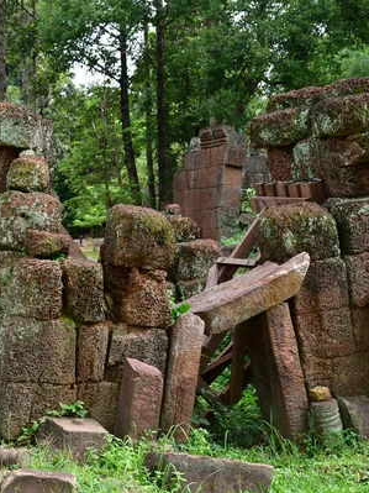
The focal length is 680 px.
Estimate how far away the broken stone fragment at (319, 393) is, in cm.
541.4
